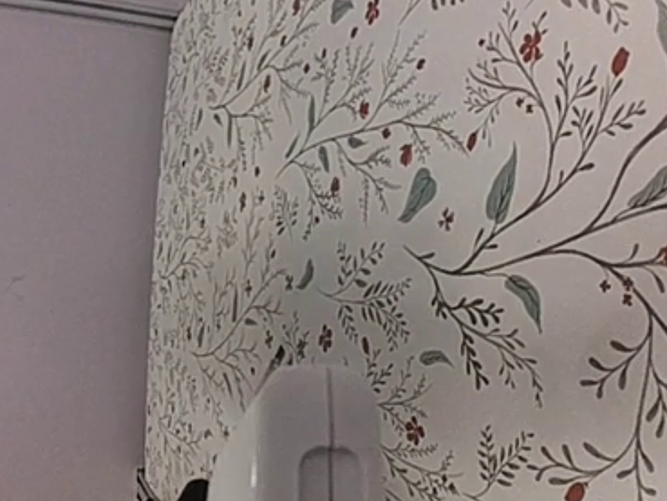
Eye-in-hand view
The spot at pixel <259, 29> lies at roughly 53 centimeters from the camera.
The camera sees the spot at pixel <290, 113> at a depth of 45 centimeters.
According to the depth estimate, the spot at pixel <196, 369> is 64 centimeters from the camera.
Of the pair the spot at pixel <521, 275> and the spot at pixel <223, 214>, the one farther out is the spot at pixel <223, 214>.
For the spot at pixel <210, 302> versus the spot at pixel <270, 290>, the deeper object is the spot at pixel <210, 302>.
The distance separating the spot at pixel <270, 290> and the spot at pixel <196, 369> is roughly 22 centimeters.
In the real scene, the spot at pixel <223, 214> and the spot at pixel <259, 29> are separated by 18 centimeters, point to point.
